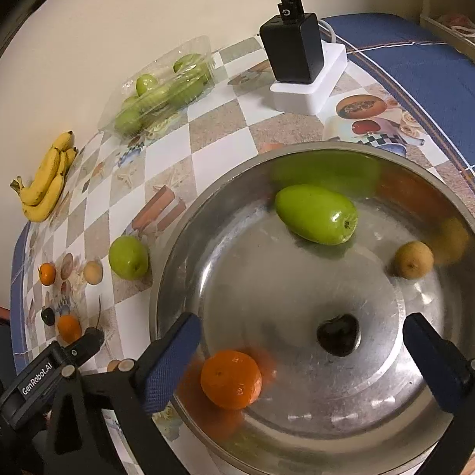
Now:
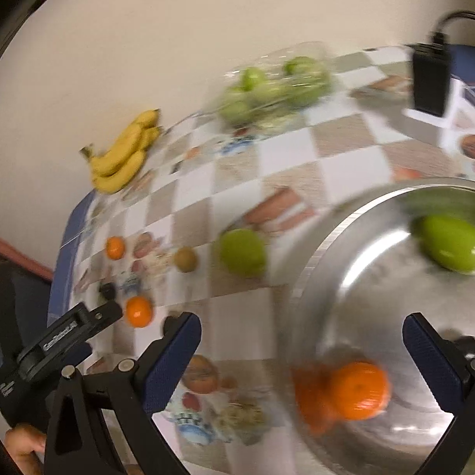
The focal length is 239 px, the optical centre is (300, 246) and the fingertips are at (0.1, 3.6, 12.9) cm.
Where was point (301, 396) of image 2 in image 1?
[181, 389]
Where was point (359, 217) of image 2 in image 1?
[206, 203]
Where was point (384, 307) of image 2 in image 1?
[249, 291]
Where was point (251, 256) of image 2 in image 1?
[128, 260]
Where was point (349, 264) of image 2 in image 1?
[207, 253]
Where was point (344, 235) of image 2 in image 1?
[192, 224]
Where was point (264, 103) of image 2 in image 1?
[150, 107]
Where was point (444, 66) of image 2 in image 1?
[297, 30]
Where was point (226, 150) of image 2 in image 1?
[121, 161]
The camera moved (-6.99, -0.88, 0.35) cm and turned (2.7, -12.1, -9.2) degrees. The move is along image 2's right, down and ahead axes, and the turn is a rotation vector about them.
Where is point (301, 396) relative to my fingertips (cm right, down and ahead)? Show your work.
Same point in image 1: (181, 389)
Lens distortion: too large to triangulate
Depth ≈ 13.8 cm
Right of the camera ≈ 0.1 cm
Down from the camera ≈ 10.1 cm
From the fingertips = (right, down, depth) - fingertips = (0.1, 10.1, 13.8) - (0.1, 3.6, 12.9) = (0.0, 6.5, 0.9) cm
Between the fingers? no
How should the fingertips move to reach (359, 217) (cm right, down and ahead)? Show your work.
Same point in image 1: (206, 203)
Lens distortion: too large to triangulate
Depth ≈ 17.0 cm
Right of the camera = (x - centre x) · depth / focal length = (359 - 300) · 17.0 / 239 = 4.2 cm
Down from the camera = (y - centre y) · depth / focal length = (217 - 246) · 17.0 / 239 = -2.1 cm
From the fingertips = (right, down, depth) - fingertips = (4.2, -2.1, 17.0) - (0.1, 3.6, 12.9) = (4.1, -5.7, 4.1) cm
Between the fingers? no
